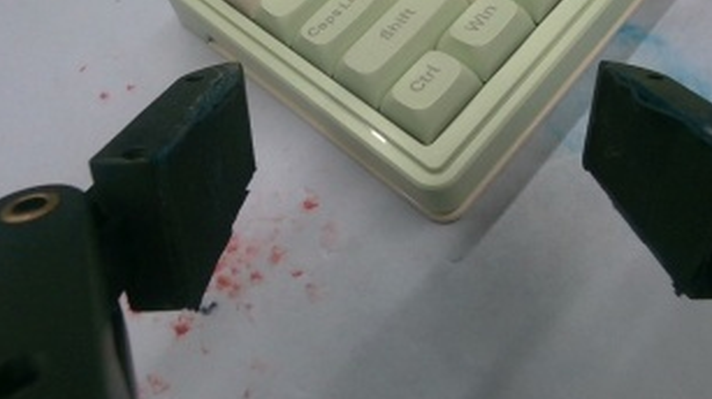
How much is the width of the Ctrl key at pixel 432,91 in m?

0.021 meters

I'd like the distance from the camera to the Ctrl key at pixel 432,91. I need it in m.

0.128 meters

